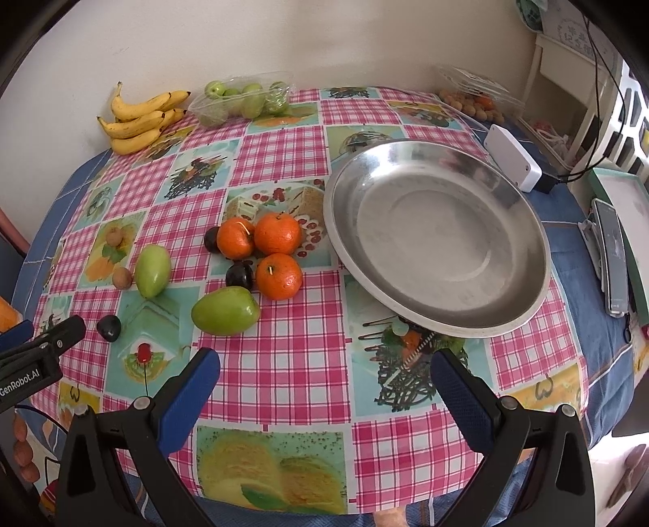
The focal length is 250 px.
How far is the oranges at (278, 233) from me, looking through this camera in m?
0.189
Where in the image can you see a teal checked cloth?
no teal checked cloth visible
